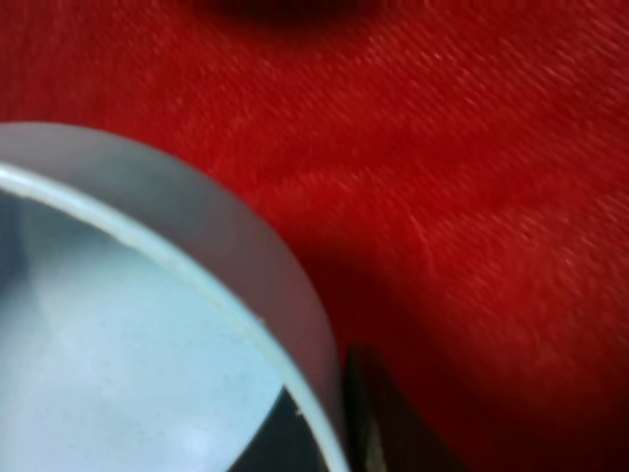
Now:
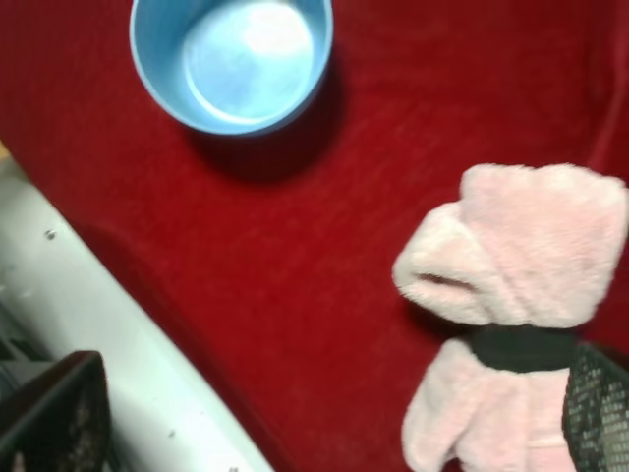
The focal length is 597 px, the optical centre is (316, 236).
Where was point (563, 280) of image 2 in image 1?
out of view
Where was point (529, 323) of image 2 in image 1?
out of view
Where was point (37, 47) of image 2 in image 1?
out of view
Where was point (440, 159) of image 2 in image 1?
out of view
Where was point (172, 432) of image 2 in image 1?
out of view
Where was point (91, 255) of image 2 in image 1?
out of view
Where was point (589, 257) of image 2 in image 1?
out of view
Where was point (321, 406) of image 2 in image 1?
out of view
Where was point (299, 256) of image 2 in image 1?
out of view
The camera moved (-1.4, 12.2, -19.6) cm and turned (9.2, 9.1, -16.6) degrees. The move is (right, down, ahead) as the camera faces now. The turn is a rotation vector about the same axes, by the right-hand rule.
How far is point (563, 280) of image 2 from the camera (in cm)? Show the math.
In image 1: out of view, so can't triangulate
Depth ≈ 30.5 cm
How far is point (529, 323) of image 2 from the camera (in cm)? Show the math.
In image 1: out of view, so can't triangulate
Depth ≈ 31.7 cm
